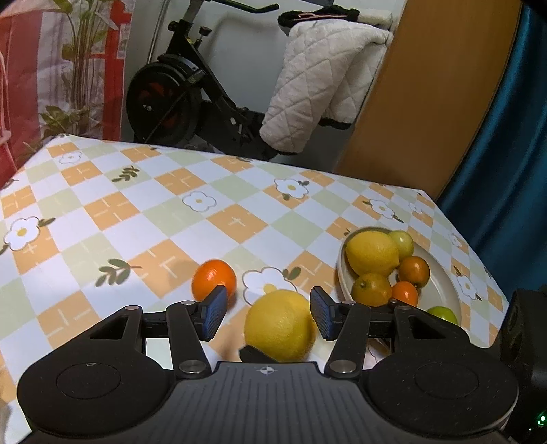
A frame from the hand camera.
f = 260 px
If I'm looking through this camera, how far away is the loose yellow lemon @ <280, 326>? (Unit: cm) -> 16.4 centimeters
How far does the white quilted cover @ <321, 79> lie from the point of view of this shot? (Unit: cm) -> 64.0 centimeters
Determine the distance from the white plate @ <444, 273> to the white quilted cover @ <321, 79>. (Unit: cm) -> 61.5 centimeters
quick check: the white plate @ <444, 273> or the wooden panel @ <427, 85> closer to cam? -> the white plate
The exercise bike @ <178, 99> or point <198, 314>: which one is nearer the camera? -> point <198, 314>
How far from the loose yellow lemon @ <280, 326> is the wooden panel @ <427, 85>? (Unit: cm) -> 64.2 centimeters
